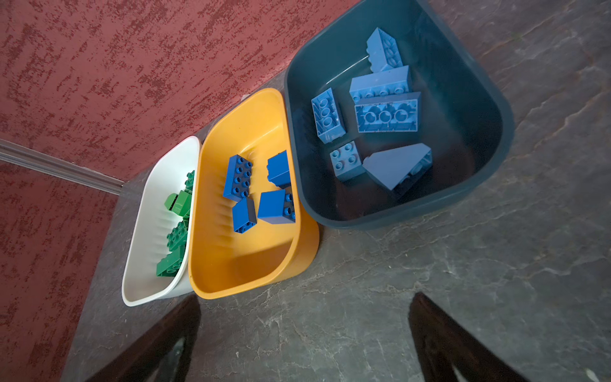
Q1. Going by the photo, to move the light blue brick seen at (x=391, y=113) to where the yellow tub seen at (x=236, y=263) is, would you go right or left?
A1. Left

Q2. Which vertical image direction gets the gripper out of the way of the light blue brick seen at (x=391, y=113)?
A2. Down

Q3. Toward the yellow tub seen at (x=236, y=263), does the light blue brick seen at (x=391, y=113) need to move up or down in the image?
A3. Down

